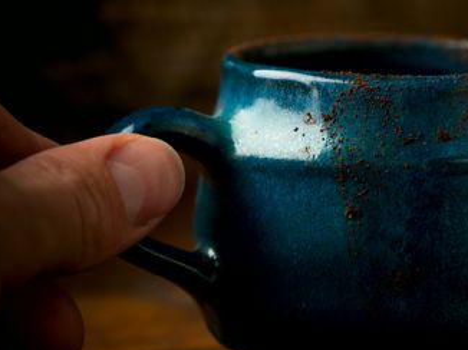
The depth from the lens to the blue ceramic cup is 34 centimeters.
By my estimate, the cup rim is 41 centimeters from the camera.
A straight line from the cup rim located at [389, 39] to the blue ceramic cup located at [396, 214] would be 8 centimeters long.
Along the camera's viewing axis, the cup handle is 36 centimeters out.
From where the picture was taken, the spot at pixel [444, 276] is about 34 centimeters away.
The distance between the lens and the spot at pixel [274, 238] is 35 centimeters.
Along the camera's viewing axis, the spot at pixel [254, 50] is 39 centimeters out.
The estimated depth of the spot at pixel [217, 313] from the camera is 36 centimeters.
